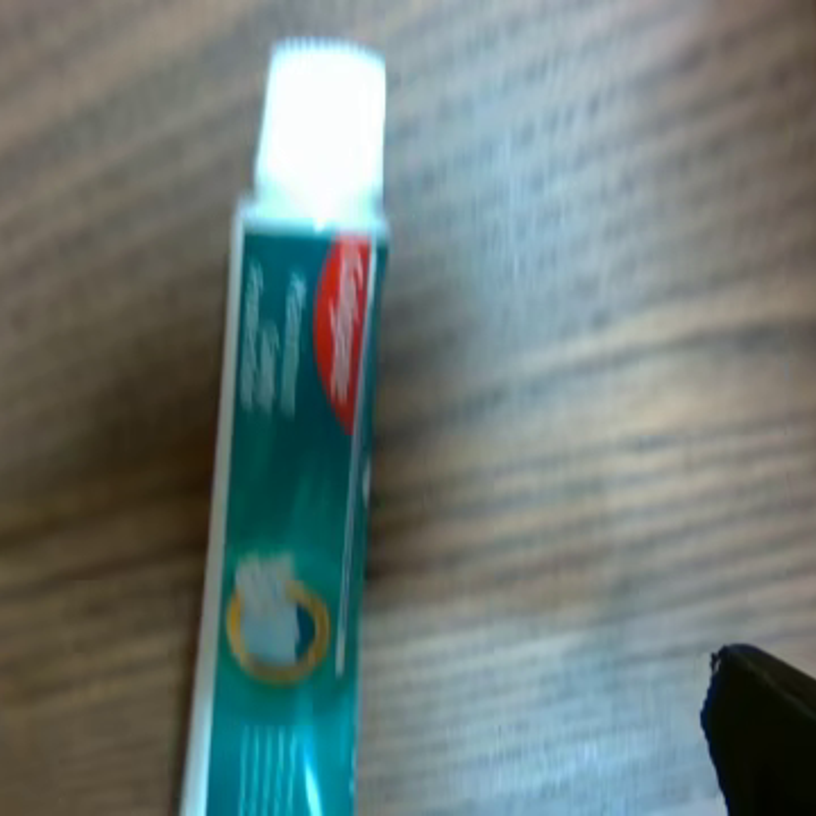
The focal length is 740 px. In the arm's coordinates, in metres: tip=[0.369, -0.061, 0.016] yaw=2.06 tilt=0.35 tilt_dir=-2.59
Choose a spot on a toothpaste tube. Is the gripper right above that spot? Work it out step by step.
Toothpaste tube: at (275, 683)
Going straight down, the gripper lands at: (345, 644)
Offset right in the picture: about -0.010 m
Offset up in the picture: about -0.005 m
Picture right, in the arm's axes = (cos(yaw), sin(yaw)) = (cos(2.06), sin(2.06)) = (-0.470, 0.883)
Picture up, in the arm's axes = (-sin(yaw), cos(yaw)) = (-0.883, -0.470)
Move = offset right * picture right + offset up * picture up = -0.010 * (-0.470, 0.883) + (-0.005) * (-0.883, -0.470) = (0.009, -0.006) m
Target = tip + move = (0.369, -0.061) + (0.009, -0.006) = (0.378, -0.067) m
Distance to move = sqrt(0.009^2 + (-0.006)^2) = 0.011 m
Lined up (within 0.02 m)? 0.011 < 0.02, so yes
